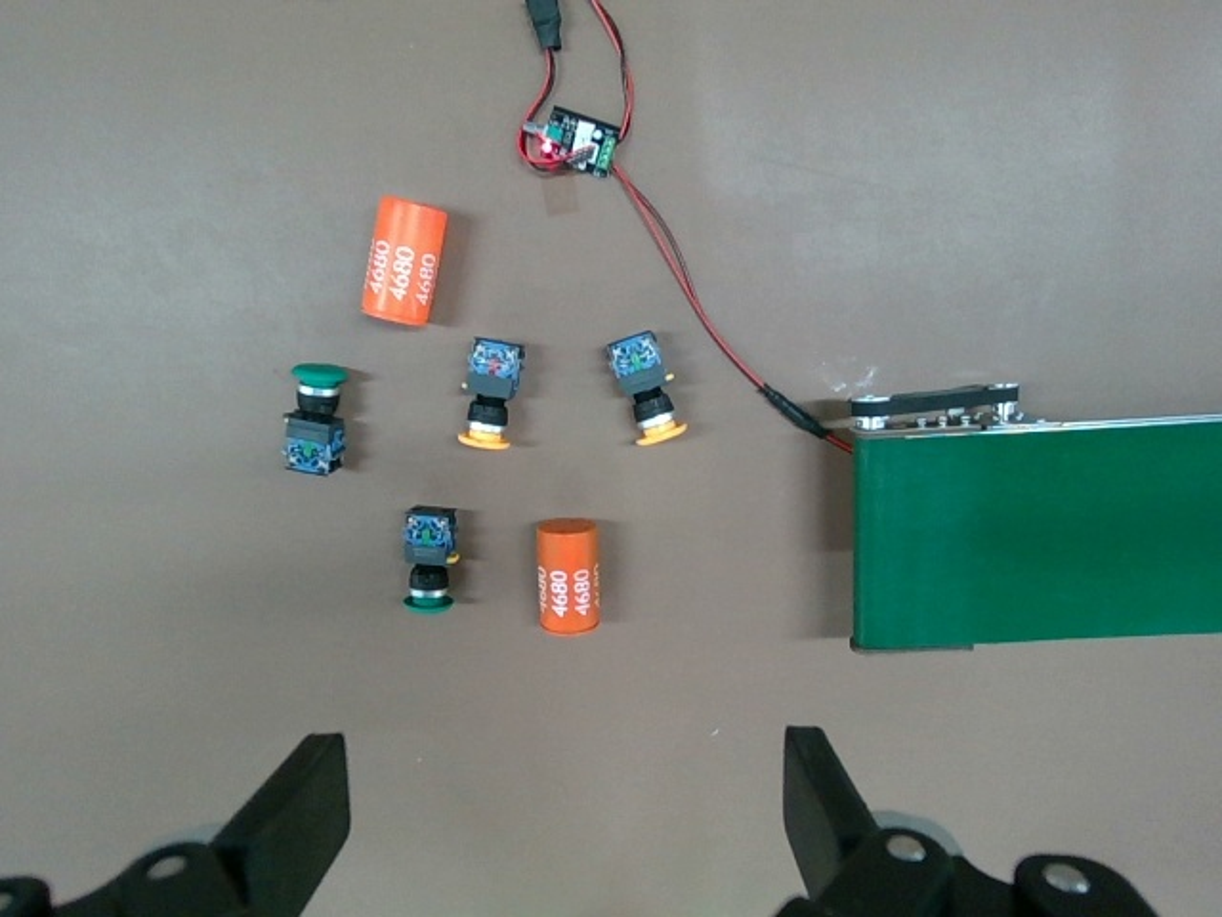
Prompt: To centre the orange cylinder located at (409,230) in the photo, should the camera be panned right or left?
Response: left

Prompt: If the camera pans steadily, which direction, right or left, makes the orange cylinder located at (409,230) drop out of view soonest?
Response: right

